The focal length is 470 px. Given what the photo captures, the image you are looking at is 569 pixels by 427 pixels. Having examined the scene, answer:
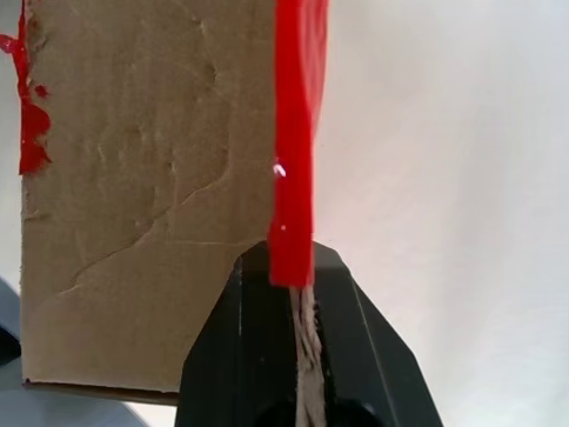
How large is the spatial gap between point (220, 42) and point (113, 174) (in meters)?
0.038

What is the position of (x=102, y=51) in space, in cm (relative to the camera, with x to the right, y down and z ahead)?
(-4.1, -3.7, 10.1)

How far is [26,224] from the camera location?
10.5cm

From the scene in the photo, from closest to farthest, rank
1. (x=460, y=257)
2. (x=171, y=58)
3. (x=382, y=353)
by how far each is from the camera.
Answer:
(x=382, y=353)
(x=171, y=58)
(x=460, y=257)

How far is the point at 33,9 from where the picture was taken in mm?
102

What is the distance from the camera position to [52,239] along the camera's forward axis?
105mm

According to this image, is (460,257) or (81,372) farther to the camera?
(460,257)

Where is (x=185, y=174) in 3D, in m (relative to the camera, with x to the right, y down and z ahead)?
(-0.022, -0.009, 0.102)

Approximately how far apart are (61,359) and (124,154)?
1.92 inches

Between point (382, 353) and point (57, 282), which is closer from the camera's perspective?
point (382, 353)

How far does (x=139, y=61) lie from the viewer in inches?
3.95

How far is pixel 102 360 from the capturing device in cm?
10.1

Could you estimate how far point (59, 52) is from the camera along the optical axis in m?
0.102

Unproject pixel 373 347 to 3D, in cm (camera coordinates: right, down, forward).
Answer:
(1.2, 1.9, 6.7)

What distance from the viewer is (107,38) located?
101 millimetres

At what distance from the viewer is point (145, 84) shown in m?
0.101

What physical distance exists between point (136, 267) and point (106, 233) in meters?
0.011

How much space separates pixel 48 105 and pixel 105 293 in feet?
0.147

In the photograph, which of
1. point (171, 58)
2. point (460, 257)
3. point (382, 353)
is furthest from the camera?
point (460, 257)

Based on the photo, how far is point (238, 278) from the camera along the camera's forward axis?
7.5 cm

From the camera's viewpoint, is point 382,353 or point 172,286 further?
point 172,286

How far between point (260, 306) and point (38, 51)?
8.0 cm

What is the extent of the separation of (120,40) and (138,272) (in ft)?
0.169
